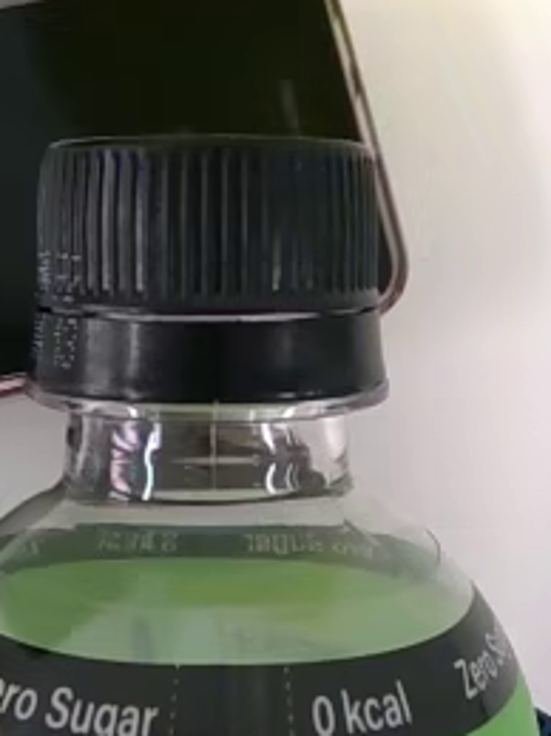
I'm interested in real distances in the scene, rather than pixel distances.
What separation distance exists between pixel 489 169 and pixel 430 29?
0.122ft

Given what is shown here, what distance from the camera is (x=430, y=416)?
247 mm

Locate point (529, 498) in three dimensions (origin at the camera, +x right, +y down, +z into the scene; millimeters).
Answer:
(55, 28, 246)

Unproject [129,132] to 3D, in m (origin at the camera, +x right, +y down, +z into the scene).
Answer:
(-0.029, -0.046, 0.216)

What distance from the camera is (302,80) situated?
0.716 ft

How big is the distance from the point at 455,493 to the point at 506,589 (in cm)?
2.3

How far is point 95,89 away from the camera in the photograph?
21.3 cm

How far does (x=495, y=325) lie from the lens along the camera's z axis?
0.25m

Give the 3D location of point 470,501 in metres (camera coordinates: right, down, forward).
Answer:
(0.042, 0.029, 0.244)

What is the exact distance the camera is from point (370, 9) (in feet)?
0.88

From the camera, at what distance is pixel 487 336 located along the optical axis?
25.3 centimetres

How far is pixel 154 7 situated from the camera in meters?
0.22

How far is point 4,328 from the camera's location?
20.3 cm

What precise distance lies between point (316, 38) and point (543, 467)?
104 millimetres

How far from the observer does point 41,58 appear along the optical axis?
213 millimetres
